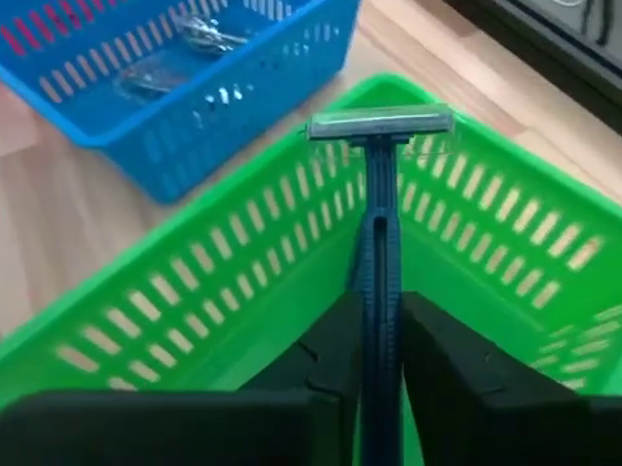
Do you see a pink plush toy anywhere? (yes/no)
no
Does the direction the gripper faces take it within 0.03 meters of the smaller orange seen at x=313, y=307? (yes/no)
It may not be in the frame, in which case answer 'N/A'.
N/A
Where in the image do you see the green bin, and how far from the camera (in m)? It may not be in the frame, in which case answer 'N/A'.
x=547, y=245, 0.14 meters
